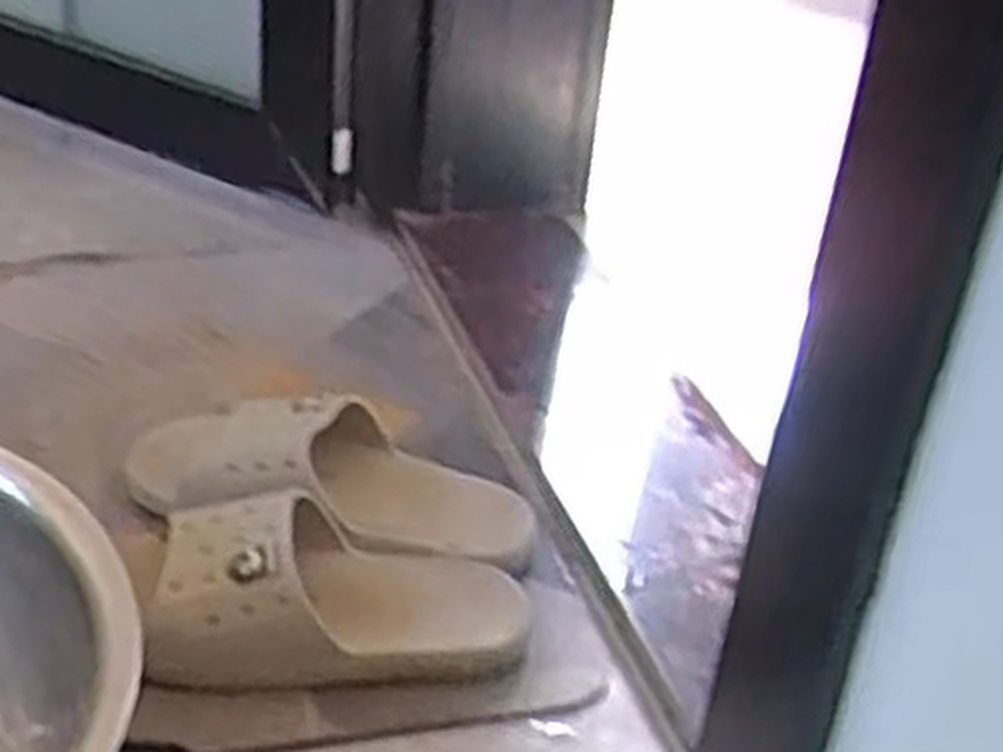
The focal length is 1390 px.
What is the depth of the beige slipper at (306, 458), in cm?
87.0
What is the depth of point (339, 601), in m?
0.74
